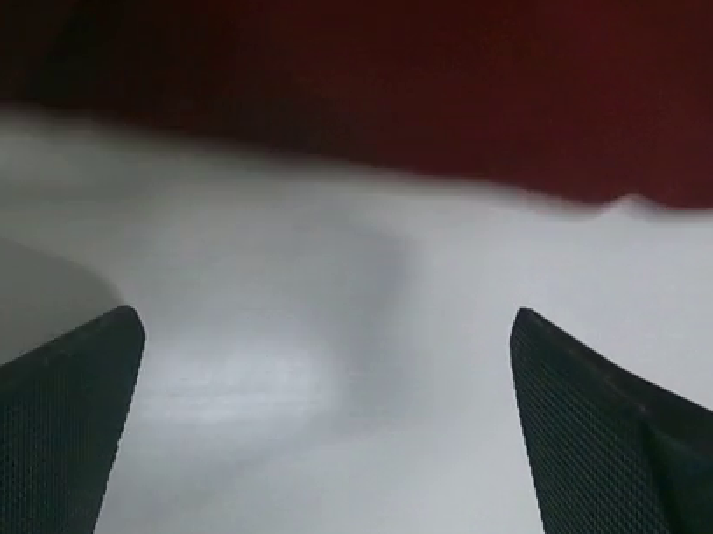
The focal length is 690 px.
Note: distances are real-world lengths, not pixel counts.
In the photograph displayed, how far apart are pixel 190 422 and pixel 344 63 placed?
0.310 feet

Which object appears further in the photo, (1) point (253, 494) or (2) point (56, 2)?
(1) point (253, 494)

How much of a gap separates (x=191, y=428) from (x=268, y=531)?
4.5 centimetres

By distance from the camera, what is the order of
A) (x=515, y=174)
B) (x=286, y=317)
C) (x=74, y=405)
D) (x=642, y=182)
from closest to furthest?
(x=74, y=405), (x=286, y=317), (x=515, y=174), (x=642, y=182)

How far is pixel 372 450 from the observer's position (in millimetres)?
208

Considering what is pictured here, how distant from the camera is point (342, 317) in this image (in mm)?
188

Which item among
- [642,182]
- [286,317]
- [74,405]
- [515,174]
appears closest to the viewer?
[74,405]

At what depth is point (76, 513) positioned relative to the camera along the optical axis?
0.387ft

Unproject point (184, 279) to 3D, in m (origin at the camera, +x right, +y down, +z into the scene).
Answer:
(-0.040, 0.003, 0.159)

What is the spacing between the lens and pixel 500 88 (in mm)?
183

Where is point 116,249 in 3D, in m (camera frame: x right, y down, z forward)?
(-0.052, -0.004, 0.149)

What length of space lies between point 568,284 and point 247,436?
12.3 centimetres

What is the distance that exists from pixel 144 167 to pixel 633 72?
15.0 cm

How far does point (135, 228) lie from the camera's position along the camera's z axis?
149 millimetres

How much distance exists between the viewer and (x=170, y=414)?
0.167 meters

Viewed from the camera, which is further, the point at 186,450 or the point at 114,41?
the point at 186,450

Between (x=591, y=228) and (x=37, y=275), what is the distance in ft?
0.581

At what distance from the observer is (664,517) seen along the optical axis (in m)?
0.079

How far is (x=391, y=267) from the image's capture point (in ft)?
0.634

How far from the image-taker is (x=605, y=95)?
20.6 centimetres

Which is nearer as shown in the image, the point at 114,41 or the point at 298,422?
the point at 114,41

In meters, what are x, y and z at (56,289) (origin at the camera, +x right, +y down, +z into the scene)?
(-0.063, 0.005, 0.144)

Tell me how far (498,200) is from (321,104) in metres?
0.074
